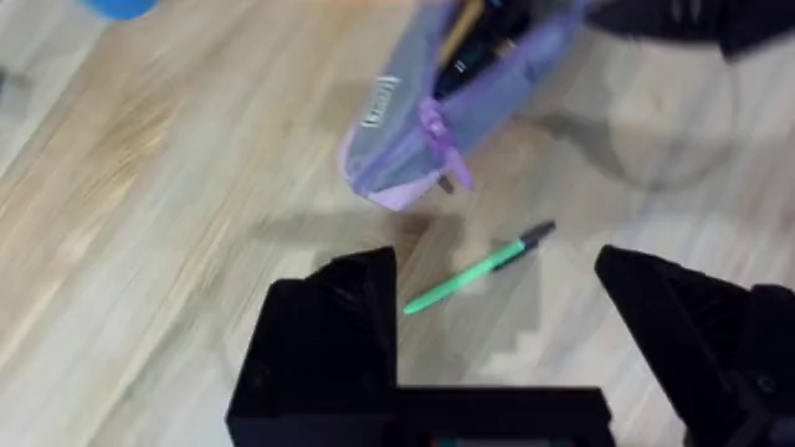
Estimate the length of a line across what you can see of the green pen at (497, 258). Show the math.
Actual size: about 14.6 cm
Edges: (407, 313), (555, 224)
Size in the image = sqrt((555 - 407)^2 + (313 - 224)^2) = 173 px
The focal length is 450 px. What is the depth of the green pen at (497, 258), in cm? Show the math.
Depth = focal length * actual size / size in the image = 450 * 14.6 / 173 = 38.0 cm
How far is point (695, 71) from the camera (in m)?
0.41
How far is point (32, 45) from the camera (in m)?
0.38
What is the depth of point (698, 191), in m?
0.40
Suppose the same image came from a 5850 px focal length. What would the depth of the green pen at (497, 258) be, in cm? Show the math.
Depth = focal length * actual size / size in the image = 5850 * 14.6 / 173 = 493.7 cm
